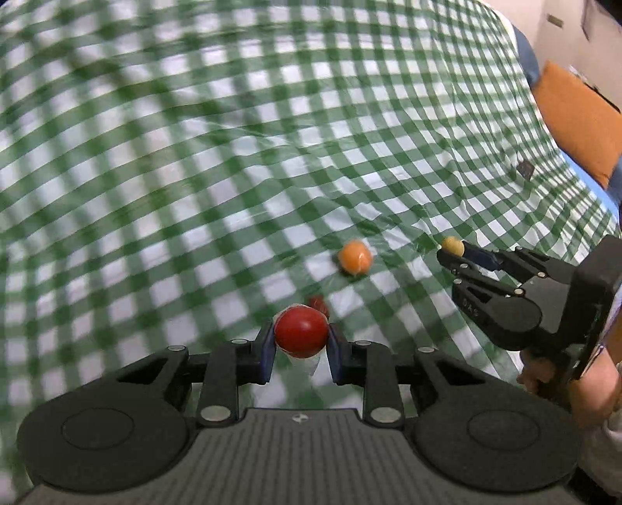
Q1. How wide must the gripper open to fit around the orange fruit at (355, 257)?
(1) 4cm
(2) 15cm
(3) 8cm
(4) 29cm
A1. 1

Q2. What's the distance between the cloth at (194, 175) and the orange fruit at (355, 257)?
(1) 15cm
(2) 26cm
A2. 2

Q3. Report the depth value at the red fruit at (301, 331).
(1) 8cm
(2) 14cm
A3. 2

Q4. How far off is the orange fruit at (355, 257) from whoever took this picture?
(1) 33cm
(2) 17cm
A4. 1

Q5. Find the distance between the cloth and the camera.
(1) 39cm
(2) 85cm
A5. 1

